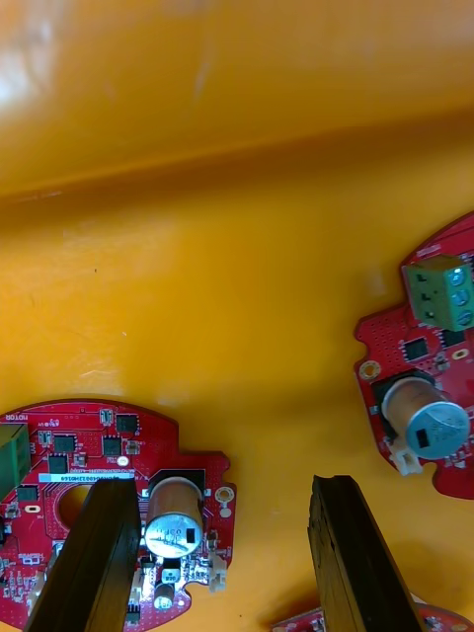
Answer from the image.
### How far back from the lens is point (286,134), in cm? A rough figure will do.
9 cm.

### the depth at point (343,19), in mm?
81 mm.

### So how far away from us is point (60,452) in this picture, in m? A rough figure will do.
0.11 m.

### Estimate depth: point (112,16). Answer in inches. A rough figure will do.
3 in.

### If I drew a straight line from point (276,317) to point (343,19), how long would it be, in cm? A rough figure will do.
7 cm.

